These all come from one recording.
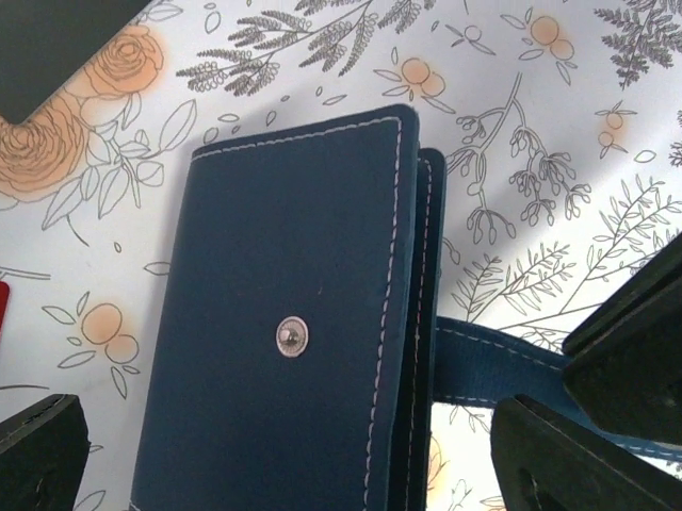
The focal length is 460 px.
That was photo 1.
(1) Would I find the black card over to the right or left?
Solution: left
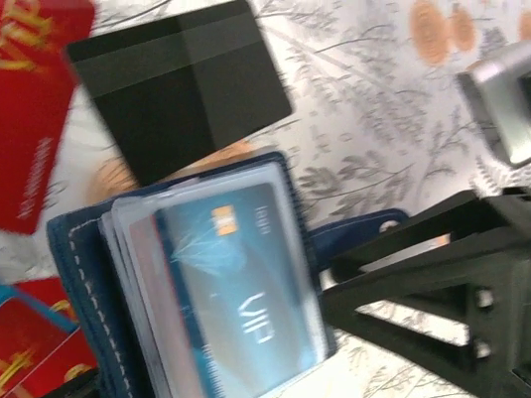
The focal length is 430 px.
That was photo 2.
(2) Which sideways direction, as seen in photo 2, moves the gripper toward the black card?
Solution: left
